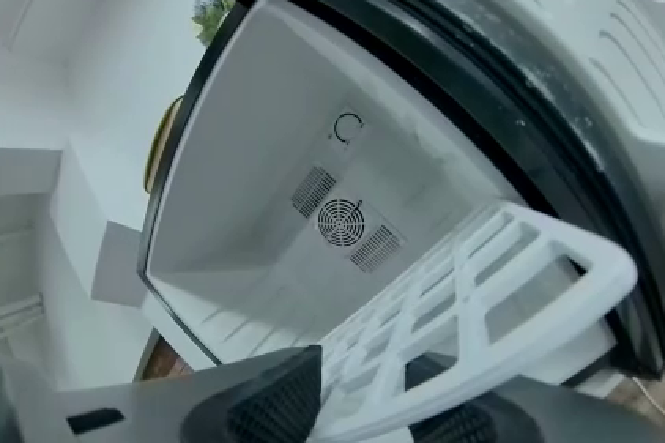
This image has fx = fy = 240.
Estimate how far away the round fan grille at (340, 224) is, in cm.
40.3
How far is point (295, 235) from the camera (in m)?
0.418
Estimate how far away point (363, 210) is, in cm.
37.0
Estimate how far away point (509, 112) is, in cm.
8.3
